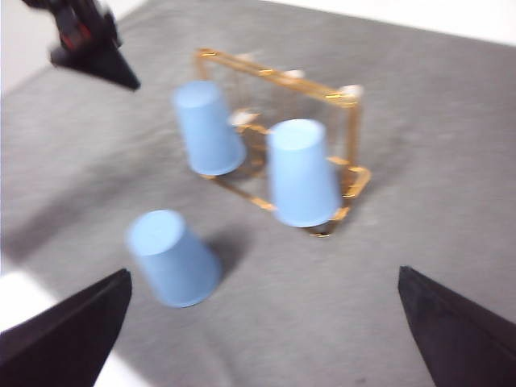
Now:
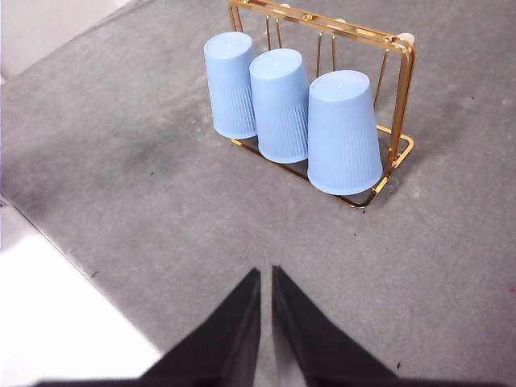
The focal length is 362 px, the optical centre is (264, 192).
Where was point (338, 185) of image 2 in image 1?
[300, 218]
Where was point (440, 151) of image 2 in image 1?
[390, 182]
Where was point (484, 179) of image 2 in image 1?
[428, 207]
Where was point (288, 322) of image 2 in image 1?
on the gripper
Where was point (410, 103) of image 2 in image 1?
[363, 138]
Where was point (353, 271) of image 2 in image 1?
[318, 295]
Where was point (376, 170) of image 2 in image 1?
[335, 204]
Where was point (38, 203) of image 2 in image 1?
[14, 240]
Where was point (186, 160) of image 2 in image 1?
[159, 194]
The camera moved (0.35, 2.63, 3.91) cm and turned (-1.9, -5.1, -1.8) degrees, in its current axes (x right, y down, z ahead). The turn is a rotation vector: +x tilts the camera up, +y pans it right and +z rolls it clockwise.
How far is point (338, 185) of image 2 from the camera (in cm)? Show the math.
Match in image 1: (300, 218)
Lens distortion: small
Without the rotation = (300, 218) rotated by (1.9, 5.1, 1.8) degrees = (332, 208)
Parallax in y = 208 - 185 = 23 px
Pixels from centre = 208 - 192 = 16 px
Depth = (focal length * move down - pixels from centre * move ahead) / parallax = (362 * 2.63 - 16 * 3.91) / 23 = (952.06 - 62.56) / 23 = 889.5 / 23 = 38.7 cm
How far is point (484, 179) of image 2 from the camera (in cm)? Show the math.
Match in image 1: (428, 207)
Lens distortion: small
Without the rotation = (428, 207) rotated by (1.9, 5.1, 1.8) degrees = (468, 201)
Parallax in y = 201 - 179 = 22 px
Pixels from centre = 201 - 192 = 9 px
Depth = (focal length * move down - pixels from centre * move ahead) / parallax = (362 * 2.63 - 9 * 3.91) / 22 = (952.06 - 35.19) / 22 = 916.87 / 22 = 41.7 cm
